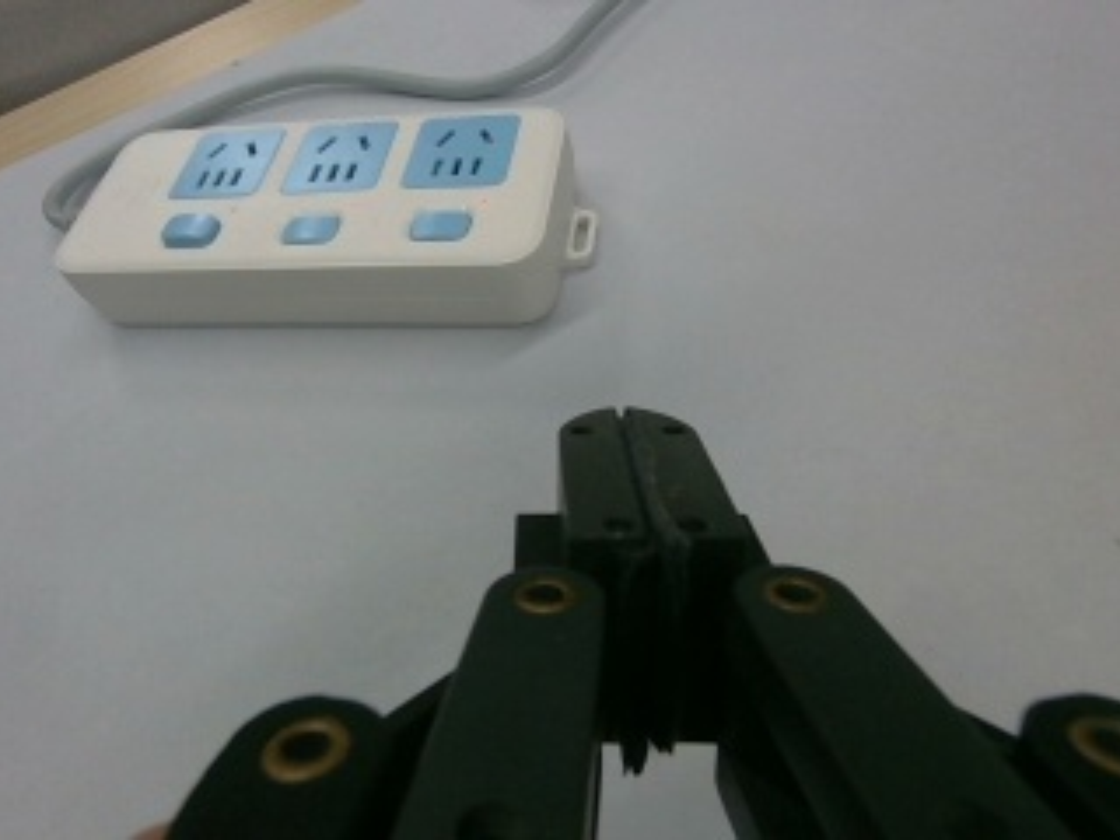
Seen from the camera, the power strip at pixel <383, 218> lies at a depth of 9.1 in.
